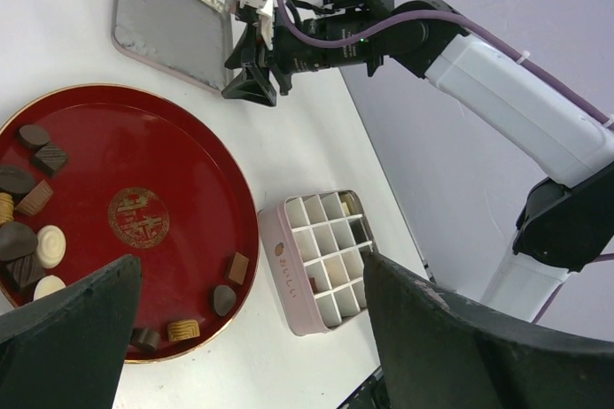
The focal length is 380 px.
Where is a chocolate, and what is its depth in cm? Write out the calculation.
Pixel: (16, 242)
Edge pixels: (8, 222), (18, 257)
Span in the image = sqrt((18 - 8)**2 + (257 - 222)**2) = 36 px
True span ~ 3.1 cm
Distance from the camera = focal length * true span / span in the image = 380 * 3.1 / 36 = 32.7 cm
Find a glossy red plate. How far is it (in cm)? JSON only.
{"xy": [151, 200], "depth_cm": 43.7}
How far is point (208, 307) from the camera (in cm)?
43.4
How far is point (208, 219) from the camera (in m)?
0.48
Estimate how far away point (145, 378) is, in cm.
37.2
